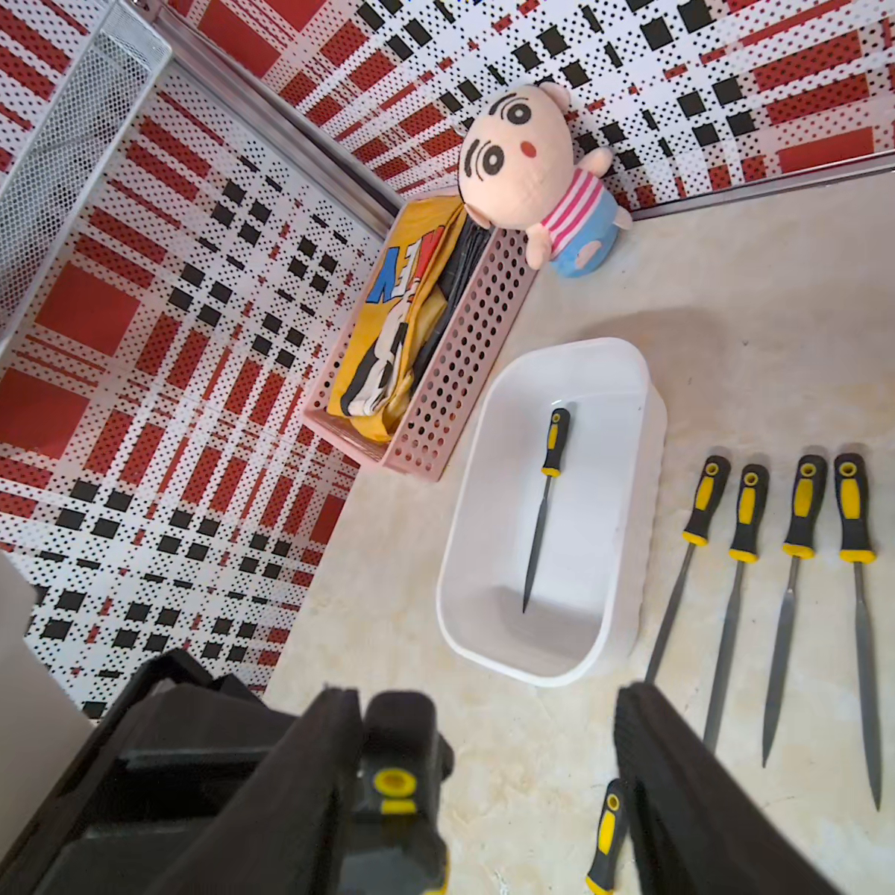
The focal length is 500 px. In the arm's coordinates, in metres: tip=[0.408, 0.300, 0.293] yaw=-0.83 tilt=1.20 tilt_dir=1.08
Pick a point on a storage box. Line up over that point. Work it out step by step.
Storage box: pixel (590, 480)
Spot straight below the gripper: (817, 786)
Offset right in the image ≈ -0.103 m
Offset up in the image ≈ 0.215 m
Image right, in the arm's axes = (cos(yaw), sin(yaw)) = (cos(-0.83), sin(-0.83)) = (0.675, -0.738)
Image up, in the arm's axes = (-sin(yaw), cos(yaw)) = (0.738, 0.675)
Move = offset right · image right + offset up · image up = -0.103 · (0.675, -0.738) + 0.215 · (0.738, 0.675) = (0.089, 0.221) m
Target = tip + move = (0.408, 0.300) + (0.089, 0.221) = (0.497, 0.521) m
Distance to move = √(0.089² + 0.221²) = 0.238 m
Lined up before moving (within 0.02 m)? 0.238 ≥ 0.02, so no
